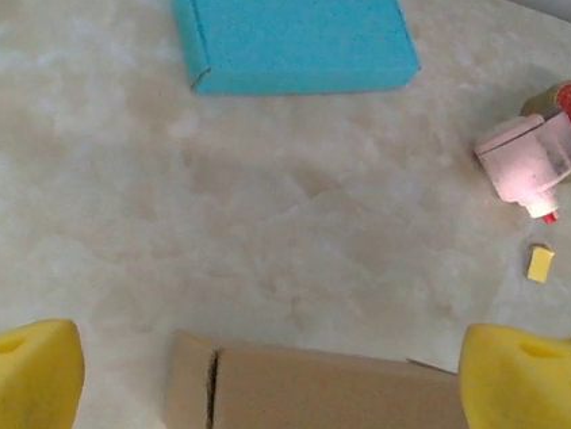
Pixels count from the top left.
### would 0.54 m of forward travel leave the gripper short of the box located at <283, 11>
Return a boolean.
false

